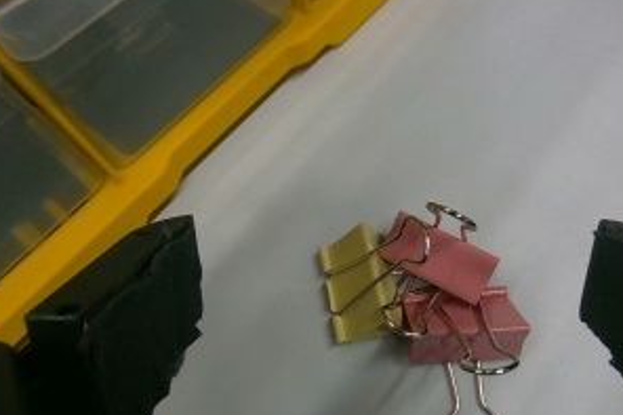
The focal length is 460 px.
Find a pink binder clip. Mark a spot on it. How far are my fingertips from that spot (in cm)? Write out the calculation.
Where the fingertips would meet: at (387, 256), depth ≈ 11.4 cm
Pink binder clip: at (474, 333), depth ≈ 15.9 cm
Forward = object depth − fingertip depth = 15.9 − 11.4 = 4.5 cm
Right of the fingertips ≈ 3.4 cm
Down from the fingertips ≈ 3.0 cm
Distance = √(forward² + right² + down²) = √(4.5² + 3.4² + 3.0²) = 6.4 cm
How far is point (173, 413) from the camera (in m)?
0.17
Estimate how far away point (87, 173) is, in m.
0.18
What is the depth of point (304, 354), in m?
0.18
